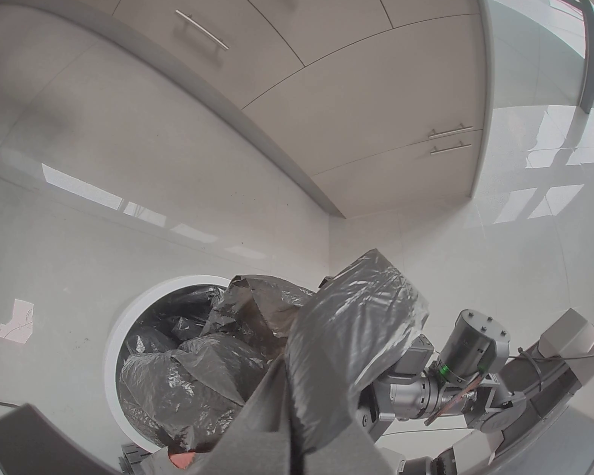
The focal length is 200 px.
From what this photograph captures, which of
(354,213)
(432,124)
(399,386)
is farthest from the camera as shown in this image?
(354,213)

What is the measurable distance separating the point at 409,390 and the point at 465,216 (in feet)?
3.121

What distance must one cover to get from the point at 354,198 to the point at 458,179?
47.7cm

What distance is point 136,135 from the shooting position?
351mm

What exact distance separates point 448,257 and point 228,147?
3.251ft

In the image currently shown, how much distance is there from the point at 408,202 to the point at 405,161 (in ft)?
0.991

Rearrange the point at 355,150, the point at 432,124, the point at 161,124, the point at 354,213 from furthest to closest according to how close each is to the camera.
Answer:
1. the point at 354,213
2. the point at 355,150
3. the point at 432,124
4. the point at 161,124

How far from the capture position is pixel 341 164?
71.7 centimetres

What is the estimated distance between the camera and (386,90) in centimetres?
42.6

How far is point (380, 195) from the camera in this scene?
877 millimetres

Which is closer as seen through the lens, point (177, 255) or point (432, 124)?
point (177, 255)

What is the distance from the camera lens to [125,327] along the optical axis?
5.01 inches

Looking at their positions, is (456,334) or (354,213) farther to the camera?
(354,213)

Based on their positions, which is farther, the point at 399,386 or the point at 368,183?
the point at 368,183

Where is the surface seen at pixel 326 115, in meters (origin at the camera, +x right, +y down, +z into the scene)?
(0.087, -0.359, 0.527)

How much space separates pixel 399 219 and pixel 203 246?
0.899 meters

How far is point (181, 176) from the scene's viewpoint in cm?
44.7

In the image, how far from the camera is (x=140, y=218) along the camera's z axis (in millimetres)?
349

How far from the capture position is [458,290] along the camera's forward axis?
26.66 inches

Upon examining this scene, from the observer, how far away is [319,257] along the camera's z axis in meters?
1.007

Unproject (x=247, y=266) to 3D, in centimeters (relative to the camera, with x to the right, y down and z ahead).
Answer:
(-15.3, 9.0, 59.1)

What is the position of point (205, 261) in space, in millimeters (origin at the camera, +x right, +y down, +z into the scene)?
(-235, 59, 472)

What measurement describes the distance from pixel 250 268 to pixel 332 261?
59.3cm
